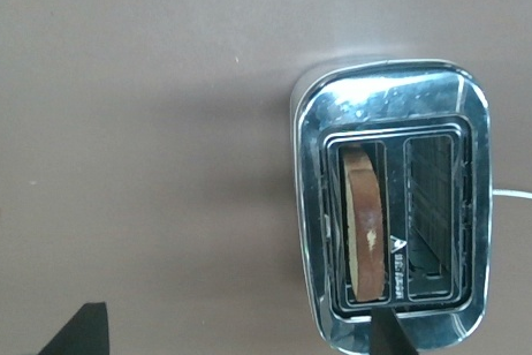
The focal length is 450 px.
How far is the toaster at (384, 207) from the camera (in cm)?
36.2
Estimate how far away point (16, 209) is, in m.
0.553
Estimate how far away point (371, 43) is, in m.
0.503
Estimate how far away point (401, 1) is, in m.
0.493
